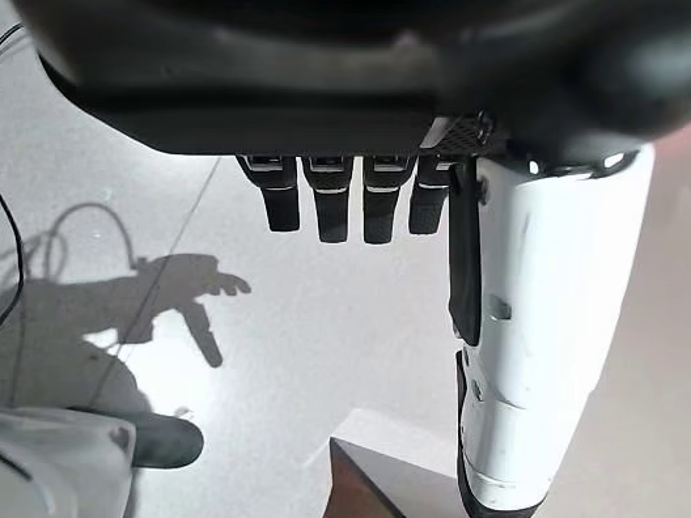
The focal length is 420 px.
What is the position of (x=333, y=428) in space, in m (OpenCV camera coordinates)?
(-0.019, 0.273, 0.677)

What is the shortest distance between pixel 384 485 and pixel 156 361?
34.8 cm

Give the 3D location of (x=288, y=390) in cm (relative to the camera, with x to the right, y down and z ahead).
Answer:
(-8.8, 20.7, 66.2)

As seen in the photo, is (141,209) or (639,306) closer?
(141,209)

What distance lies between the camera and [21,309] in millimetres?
554

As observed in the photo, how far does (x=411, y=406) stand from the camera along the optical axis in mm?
743

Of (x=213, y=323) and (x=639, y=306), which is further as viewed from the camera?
(x=639, y=306)

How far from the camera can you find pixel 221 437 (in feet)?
1.999

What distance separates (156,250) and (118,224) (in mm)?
61

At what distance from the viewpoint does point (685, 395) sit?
1052 mm

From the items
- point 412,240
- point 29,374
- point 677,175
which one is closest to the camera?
point 29,374

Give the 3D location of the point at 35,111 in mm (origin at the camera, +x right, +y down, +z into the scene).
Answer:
(-429, -204, 612)

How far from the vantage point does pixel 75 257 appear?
0.587 meters

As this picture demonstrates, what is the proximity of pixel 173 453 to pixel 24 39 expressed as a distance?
61.8 cm

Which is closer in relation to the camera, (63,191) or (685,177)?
(63,191)

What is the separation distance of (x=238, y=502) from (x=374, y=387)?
266mm

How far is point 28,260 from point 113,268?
97 mm

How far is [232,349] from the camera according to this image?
0.640m

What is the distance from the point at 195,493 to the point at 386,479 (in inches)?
10.29

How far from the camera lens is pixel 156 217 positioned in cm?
63.8

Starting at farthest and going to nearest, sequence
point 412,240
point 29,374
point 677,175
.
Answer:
point 677,175 > point 412,240 > point 29,374

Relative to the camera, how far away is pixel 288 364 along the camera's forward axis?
0.672m

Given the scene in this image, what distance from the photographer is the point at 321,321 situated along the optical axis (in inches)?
27.97
